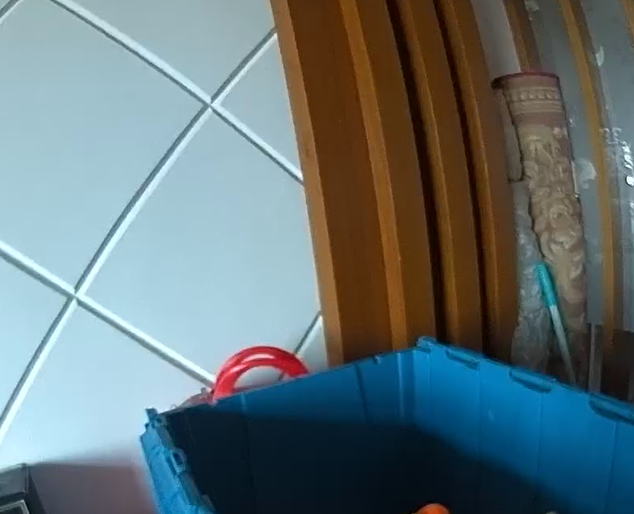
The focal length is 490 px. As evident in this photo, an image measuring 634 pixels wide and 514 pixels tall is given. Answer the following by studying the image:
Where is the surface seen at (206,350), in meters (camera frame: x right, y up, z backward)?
(-0.200, -0.167, -0.868)

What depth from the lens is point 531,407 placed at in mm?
496

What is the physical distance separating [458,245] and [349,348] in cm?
32.0

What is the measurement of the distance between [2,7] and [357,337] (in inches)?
35.67

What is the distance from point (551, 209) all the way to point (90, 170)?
1.067 metres

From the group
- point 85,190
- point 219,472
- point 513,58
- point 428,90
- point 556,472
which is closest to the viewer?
point 556,472

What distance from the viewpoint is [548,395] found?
476 mm

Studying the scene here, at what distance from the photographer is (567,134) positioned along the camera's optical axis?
3.896 ft

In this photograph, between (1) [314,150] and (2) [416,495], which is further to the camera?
(1) [314,150]

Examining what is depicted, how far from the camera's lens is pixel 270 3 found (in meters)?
0.888

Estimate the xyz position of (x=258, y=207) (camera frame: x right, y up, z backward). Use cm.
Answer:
(-10.7, 9.4, -92.8)

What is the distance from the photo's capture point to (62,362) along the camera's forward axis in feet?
2.401

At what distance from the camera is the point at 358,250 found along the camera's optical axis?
2.998 feet

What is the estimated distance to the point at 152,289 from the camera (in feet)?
2.692

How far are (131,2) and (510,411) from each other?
0.908m

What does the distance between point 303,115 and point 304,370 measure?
0.449m

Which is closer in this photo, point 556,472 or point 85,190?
point 556,472

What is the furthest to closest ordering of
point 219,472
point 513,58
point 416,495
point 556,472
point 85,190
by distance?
point 513,58 → point 85,190 → point 416,495 → point 219,472 → point 556,472

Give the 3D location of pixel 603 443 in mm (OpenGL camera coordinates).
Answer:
(288, -160, -404)

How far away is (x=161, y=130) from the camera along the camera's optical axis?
0.835 metres

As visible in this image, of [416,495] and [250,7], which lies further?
[250,7]

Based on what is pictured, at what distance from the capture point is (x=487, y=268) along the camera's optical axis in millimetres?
1075

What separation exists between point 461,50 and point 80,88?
785 millimetres
